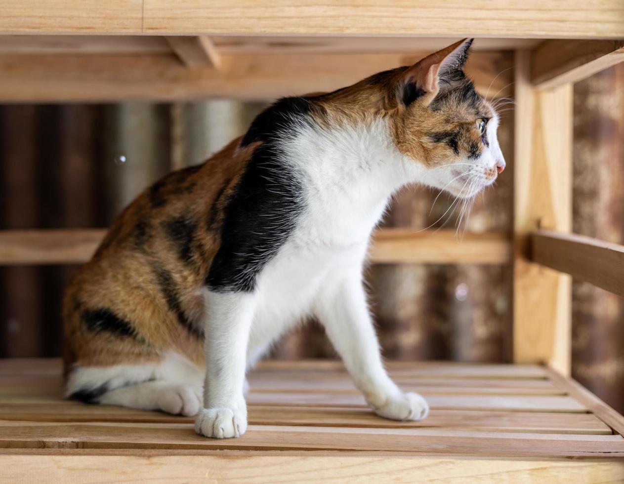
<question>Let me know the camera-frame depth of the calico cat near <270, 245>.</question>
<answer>About 28.5 inches from the camera.</answer>
